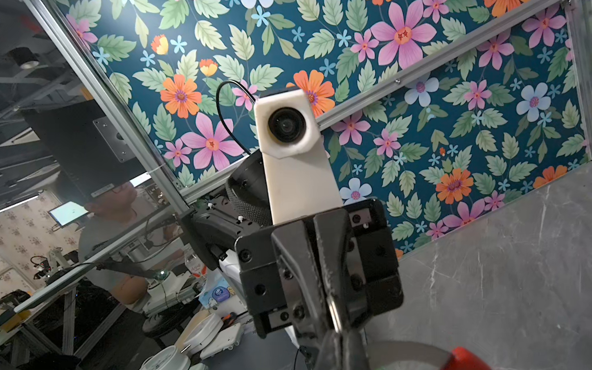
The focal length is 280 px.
The spot at (259, 320) lies at roughly 7.4 inches from the camera.
As for the spot at (182, 307) and the spot at (472, 204), the farther away is the spot at (182, 307).
The spot at (345, 180) lies at roughly 28.0 inches from the camera.
In camera coordinates, the spot at (188, 44) has a depth of 25.4 inches.
Along the camera's viewing axis, the spot at (544, 92) is 23.5 inches out.
The range from the camera to the spot at (565, 121) is 24.0 inches.
